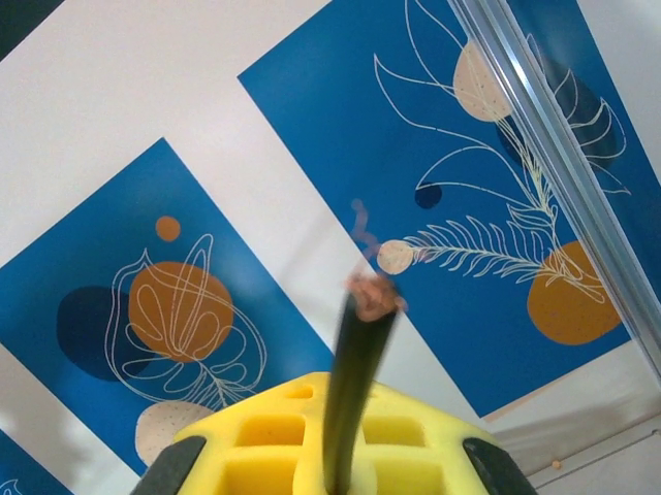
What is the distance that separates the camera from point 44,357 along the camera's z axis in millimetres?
626

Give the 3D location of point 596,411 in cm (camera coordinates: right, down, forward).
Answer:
(42.1, 25.9, 63.1)

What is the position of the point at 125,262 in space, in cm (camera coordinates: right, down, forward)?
(-28.9, 2.1, 57.5)

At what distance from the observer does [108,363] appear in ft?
2.053

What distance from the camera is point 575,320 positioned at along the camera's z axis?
584 mm

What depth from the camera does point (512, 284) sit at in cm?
56.9

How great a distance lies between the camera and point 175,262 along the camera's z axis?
57.3cm

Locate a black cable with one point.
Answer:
(359, 361)

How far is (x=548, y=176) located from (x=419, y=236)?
180 millimetres

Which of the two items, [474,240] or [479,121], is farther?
[474,240]

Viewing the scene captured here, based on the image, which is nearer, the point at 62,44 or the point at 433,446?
the point at 433,446

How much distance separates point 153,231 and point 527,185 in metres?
0.507

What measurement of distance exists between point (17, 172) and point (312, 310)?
1.457ft

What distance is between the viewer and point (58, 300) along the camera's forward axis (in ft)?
1.956

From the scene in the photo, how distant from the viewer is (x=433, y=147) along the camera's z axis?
20.31 inches

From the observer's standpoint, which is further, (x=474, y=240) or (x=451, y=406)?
(x=451, y=406)

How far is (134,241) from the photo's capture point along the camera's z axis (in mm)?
566

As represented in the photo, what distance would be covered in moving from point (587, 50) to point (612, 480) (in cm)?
57.8
